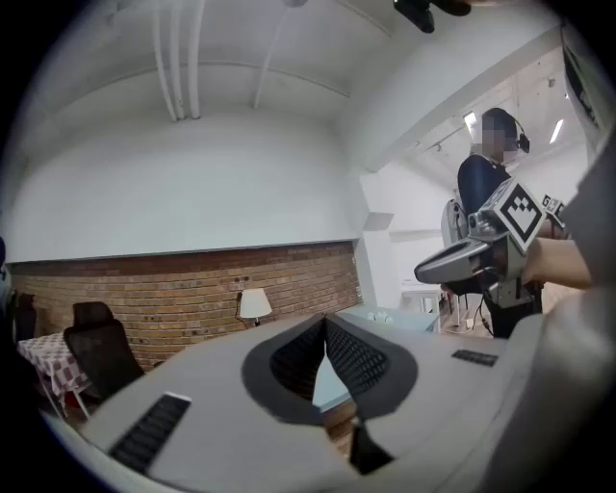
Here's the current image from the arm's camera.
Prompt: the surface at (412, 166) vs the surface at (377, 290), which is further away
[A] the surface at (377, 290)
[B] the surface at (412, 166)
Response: B

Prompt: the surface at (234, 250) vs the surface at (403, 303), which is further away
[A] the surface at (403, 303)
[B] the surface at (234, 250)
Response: A

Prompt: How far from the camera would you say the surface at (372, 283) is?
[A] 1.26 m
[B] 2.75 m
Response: A

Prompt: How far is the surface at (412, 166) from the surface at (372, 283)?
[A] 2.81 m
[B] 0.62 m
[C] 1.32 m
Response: A

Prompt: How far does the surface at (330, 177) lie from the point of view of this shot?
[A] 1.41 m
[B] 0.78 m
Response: A

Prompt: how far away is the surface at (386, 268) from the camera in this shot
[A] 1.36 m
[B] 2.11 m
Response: A

